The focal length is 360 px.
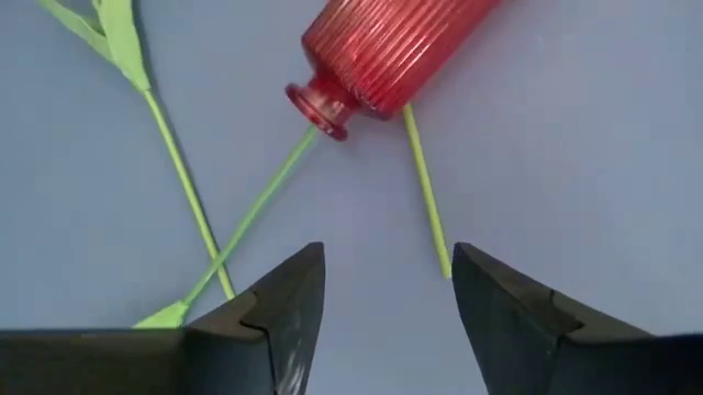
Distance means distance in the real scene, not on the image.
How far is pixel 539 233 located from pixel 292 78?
14.7 centimetres

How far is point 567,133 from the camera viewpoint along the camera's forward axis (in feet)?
0.51

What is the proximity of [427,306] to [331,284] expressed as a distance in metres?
0.05

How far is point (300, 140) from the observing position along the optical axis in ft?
0.64

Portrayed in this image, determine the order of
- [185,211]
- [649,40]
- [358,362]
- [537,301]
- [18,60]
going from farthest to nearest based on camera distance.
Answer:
[18,60]
[185,211]
[358,362]
[649,40]
[537,301]

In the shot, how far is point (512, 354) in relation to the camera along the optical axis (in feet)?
0.23

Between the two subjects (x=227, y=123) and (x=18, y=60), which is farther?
(x=18, y=60)

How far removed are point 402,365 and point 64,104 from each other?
0.932 feet

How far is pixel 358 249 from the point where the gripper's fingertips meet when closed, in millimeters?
80

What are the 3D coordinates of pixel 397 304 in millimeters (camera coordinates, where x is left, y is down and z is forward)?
(-21, 55, 184)

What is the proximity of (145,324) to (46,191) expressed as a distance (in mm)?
129

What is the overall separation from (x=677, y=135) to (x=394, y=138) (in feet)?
0.38

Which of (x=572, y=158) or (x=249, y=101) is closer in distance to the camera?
(x=572, y=158)

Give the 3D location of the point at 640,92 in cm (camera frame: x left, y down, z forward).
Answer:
(-11.8, -4.4, 14.5)

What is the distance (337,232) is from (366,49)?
0.319 feet

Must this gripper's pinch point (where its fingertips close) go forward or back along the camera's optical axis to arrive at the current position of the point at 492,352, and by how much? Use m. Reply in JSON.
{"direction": "back", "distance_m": 0.030}

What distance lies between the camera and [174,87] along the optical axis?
0.22 m

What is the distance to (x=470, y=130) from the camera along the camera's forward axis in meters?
0.17

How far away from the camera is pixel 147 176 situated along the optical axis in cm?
22.9

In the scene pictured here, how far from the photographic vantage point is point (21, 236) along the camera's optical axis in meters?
0.27

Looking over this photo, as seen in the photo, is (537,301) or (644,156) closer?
(537,301)

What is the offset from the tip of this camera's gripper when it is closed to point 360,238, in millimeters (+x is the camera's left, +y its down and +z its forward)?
(8, 3, 78)

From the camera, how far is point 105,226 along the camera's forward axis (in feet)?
0.80

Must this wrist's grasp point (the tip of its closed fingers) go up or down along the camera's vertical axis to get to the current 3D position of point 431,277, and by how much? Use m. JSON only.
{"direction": "down", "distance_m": 0.021}

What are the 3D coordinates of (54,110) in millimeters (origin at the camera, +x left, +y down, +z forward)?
(216, -63, 250)

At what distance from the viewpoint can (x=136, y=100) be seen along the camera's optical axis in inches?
8.91

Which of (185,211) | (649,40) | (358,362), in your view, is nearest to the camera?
(649,40)
